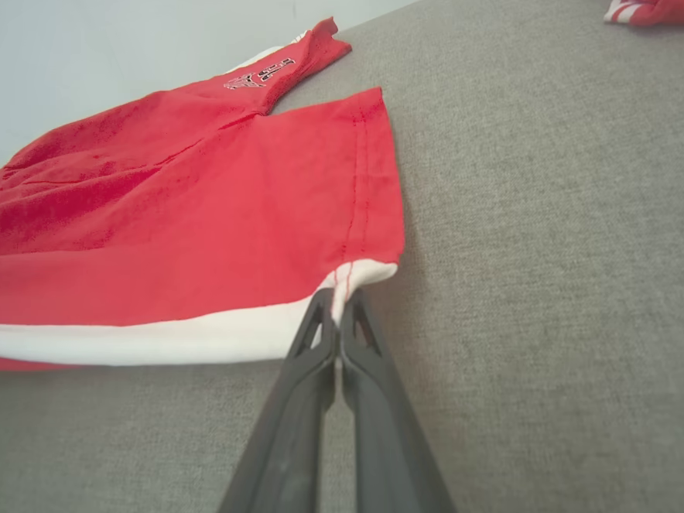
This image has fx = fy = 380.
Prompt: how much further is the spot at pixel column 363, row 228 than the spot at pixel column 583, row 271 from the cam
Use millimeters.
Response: About 27 mm

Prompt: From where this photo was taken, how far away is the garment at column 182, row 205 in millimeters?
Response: About 217 mm

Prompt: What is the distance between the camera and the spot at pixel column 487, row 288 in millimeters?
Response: About 131 mm

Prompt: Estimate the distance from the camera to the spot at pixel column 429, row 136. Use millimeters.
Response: About 185 mm

